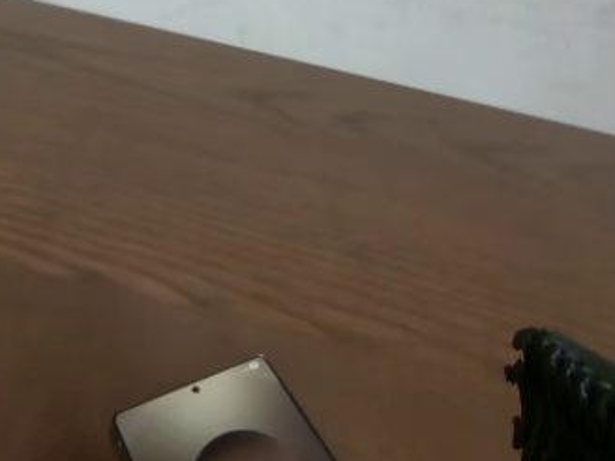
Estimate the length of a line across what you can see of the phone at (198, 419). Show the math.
True size ≈ 8.2 cm
Edge pixels: (115, 419), (308, 419)
Size in the image = 308 − 115 = 193 px
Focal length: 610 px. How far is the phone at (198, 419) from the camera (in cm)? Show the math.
Depth = focal length × true size ÷ size in the image = 610 × 8.2 ÷ 193 = 25.9 cm
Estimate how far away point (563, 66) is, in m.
0.601
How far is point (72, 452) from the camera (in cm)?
24.2
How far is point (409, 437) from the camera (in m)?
0.279
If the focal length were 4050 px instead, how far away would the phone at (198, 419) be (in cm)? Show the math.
Depth = focal length × true size ÷ size in the image = 4050 × 8.2 ÷ 193 = 172.1 cm
